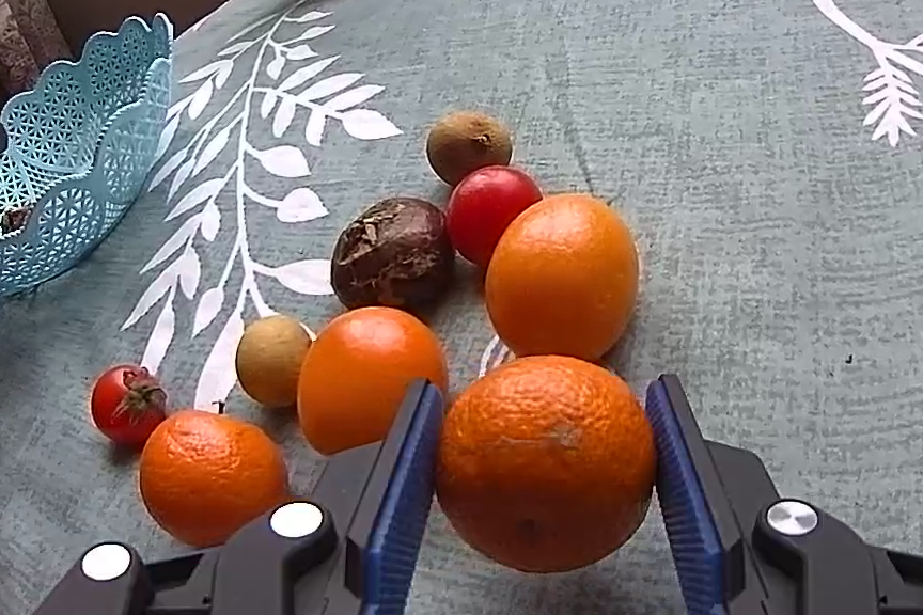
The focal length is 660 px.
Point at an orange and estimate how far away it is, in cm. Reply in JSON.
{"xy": [547, 463], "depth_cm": 9.2}
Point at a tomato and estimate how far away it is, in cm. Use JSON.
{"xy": [125, 400], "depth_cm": 17.4}
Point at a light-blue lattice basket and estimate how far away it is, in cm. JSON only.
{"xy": [83, 136], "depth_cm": 35.8}
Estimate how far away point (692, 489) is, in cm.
8.3
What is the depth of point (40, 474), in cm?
18.0
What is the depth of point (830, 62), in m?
0.22
